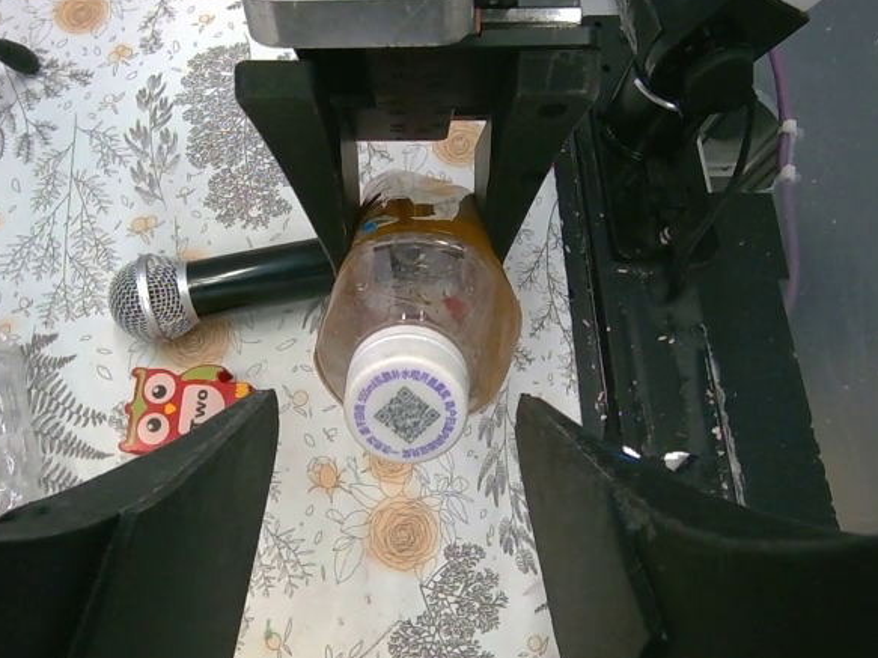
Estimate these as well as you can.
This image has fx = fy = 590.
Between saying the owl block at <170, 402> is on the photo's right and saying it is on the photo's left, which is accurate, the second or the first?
the second

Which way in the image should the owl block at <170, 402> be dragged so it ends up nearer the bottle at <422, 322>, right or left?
right

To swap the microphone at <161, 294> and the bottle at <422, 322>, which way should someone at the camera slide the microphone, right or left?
right

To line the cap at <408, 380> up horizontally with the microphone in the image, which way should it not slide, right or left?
right

